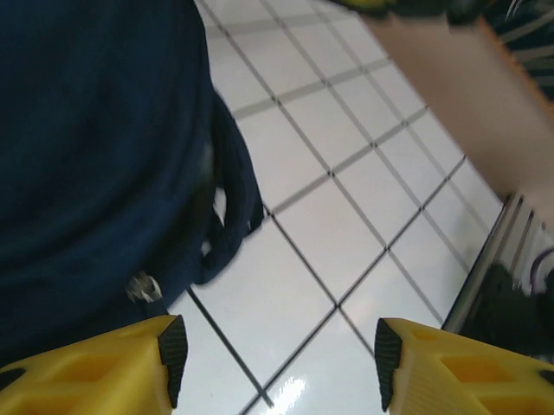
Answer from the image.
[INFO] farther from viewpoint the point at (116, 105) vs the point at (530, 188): The point at (530, 188).
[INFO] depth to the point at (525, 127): 55 cm.
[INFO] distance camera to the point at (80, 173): 13 cm.
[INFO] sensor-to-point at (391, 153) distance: 45 cm.
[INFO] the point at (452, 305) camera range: 38 cm.
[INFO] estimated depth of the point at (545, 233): 58 cm.
